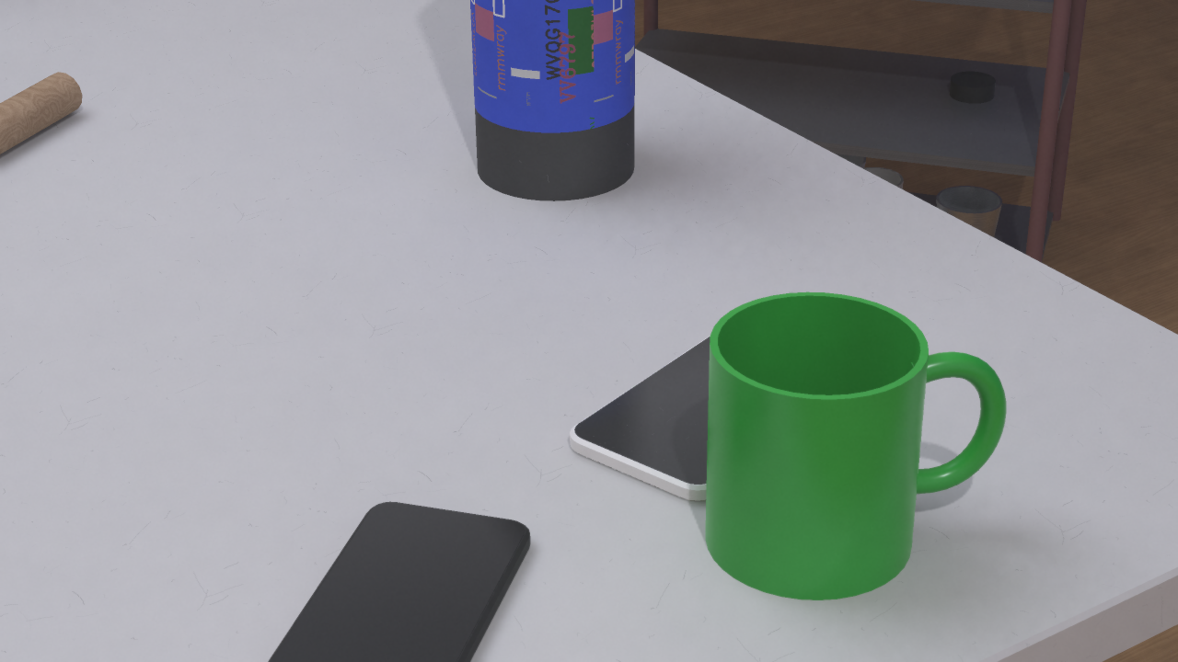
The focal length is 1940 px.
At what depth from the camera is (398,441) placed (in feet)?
2.753

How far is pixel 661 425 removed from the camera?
833mm

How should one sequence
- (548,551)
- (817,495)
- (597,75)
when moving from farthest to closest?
1. (597,75)
2. (548,551)
3. (817,495)

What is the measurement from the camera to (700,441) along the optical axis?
82.1 centimetres

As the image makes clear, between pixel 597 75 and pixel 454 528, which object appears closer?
pixel 454 528

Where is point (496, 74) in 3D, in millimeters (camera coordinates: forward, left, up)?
(1026, 49, 136)

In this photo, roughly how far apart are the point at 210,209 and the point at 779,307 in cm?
40.0

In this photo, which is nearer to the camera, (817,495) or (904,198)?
(817,495)

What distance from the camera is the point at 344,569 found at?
0.744 meters

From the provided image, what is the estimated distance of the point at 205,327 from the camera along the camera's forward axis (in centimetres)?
93.0

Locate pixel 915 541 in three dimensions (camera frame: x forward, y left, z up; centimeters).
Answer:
(77.1, -12.9, -8.3)

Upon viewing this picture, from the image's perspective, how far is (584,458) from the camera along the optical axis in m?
0.826

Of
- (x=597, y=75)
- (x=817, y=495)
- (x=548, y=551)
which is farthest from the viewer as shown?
(x=597, y=75)

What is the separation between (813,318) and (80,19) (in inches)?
28.27

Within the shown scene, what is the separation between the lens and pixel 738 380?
0.708 meters

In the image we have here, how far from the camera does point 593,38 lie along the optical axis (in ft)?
3.312

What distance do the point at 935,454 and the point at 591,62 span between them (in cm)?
30.8

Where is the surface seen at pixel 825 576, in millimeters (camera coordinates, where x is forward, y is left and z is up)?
(733, -89, -93)

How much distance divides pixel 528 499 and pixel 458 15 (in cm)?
58.3

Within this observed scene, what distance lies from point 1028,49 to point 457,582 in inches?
103.63

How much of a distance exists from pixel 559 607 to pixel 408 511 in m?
0.081

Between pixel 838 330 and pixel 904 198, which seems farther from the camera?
pixel 904 198

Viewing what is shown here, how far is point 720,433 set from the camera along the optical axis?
73.0 cm
